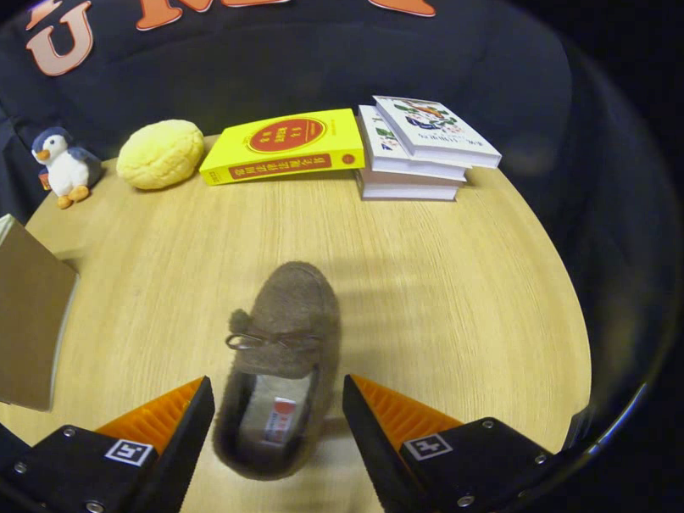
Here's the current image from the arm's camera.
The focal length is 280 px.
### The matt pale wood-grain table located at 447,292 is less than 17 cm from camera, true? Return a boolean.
False

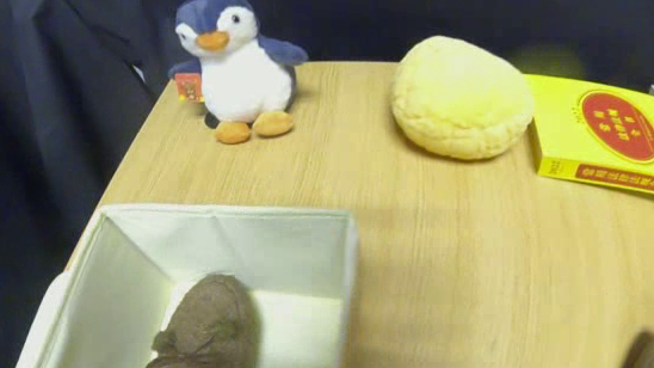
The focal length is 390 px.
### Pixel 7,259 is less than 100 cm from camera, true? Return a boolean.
True

